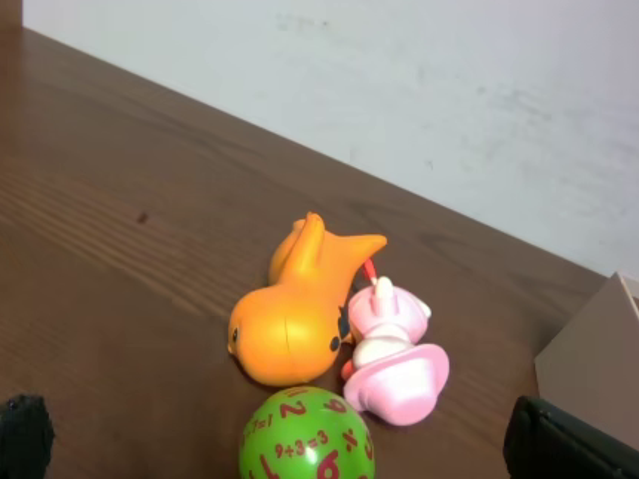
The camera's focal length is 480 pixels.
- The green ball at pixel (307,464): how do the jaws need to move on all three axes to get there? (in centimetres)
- Right 1.7 cm / down 10.4 cm / forward 7.7 cm
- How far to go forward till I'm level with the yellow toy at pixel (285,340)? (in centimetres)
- 15.3 cm
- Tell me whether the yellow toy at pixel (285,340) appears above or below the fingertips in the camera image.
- Above
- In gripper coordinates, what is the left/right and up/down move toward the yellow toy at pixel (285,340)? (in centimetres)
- Right 0.8 cm / down 9.3 cm
